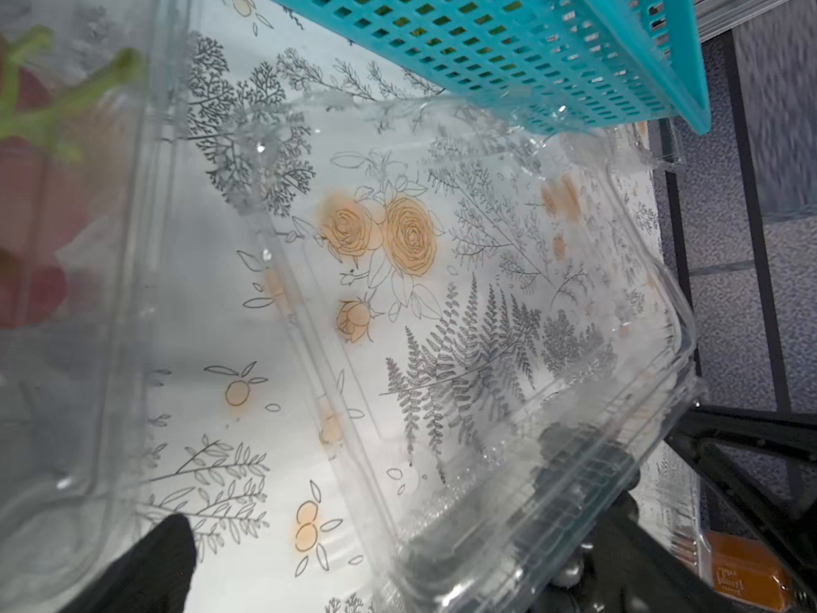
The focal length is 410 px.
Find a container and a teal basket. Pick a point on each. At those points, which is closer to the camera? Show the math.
Container: at (465, 275), depth ~ 24.5 cm
Teal basket: at (543, 21), depth ~ 17.2 cm
Compare the depths: 17.2 < 24.5
Answer: teal basket
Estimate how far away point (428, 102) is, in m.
0.238
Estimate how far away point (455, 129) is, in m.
0.255
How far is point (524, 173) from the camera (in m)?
0.309
